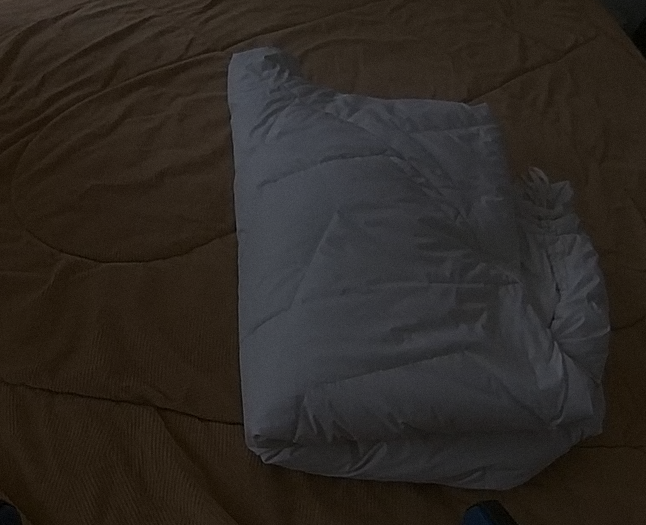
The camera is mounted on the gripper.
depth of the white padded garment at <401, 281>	0.37 m.
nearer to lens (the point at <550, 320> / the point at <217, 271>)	The point at <550, 320>.
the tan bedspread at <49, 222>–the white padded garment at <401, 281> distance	0.34 m.
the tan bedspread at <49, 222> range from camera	0.47 m.
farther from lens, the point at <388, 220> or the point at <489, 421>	The point at <388, 220>.
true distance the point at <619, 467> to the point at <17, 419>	0.51 m.
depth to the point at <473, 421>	0.33 m.
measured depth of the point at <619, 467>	0.40 m.
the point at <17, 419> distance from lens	0.34 m.
